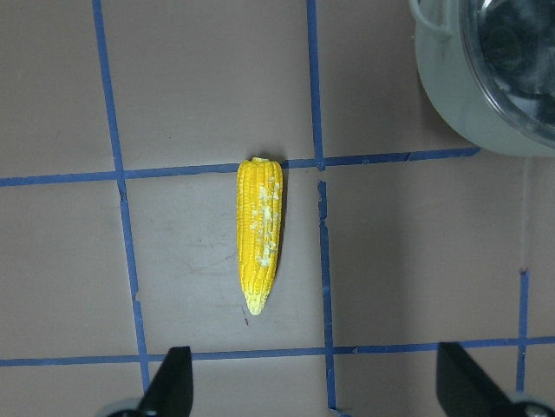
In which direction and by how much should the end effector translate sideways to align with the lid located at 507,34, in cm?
21.5 cm right.
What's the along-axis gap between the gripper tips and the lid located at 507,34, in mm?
261 mm.
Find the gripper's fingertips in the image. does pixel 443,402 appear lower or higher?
Lower.
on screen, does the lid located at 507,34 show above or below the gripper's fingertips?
Above.
